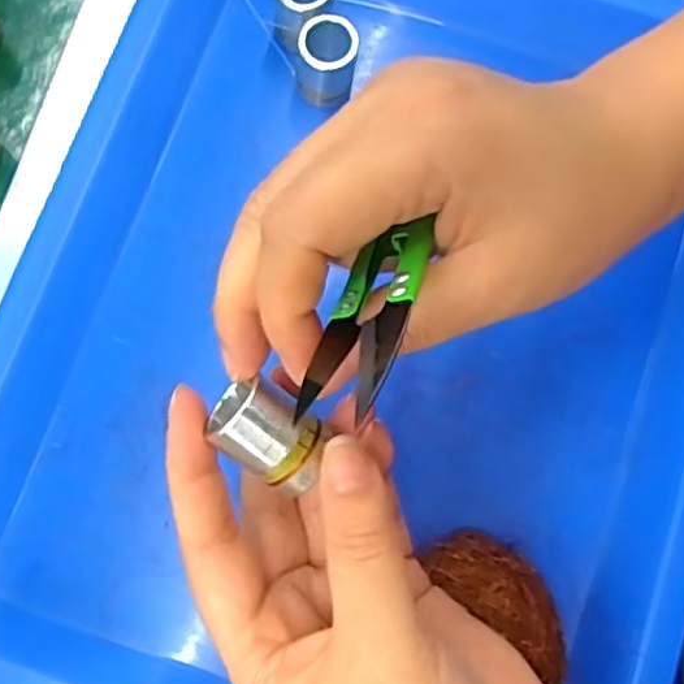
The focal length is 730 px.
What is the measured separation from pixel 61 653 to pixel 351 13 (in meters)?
0.273

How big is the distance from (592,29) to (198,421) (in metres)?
0.230

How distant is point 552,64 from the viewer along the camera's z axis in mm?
318

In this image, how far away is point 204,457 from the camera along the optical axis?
195mm

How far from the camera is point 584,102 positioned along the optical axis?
0.188 m

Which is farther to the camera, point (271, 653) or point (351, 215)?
point (271, 653)

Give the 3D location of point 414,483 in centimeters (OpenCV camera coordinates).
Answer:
(2.7, 5.3, 27.3)

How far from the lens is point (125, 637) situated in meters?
0.258

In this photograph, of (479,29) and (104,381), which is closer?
(104,381)

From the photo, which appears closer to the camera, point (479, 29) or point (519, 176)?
point (519, 176)

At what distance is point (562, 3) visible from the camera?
0.298 m

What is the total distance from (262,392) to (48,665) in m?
0.130

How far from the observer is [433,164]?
159 mm

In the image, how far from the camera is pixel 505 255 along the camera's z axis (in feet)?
0.571

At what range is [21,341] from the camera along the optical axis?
0.869 ft

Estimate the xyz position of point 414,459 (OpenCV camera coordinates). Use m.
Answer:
(0.027, 0.044, 0.276)

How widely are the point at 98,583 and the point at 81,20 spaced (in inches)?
9.27

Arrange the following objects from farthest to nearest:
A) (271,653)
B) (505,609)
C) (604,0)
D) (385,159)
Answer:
(604,0), (505,609), (271,653), (385,159)

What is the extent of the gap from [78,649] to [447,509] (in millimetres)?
140

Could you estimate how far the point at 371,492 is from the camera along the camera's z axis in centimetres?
18.4

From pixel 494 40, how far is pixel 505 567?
0.706 feet

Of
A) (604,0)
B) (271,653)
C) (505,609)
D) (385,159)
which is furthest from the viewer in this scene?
(604,0)

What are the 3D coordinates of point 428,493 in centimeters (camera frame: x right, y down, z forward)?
(3.2, 5.6, 27.3)
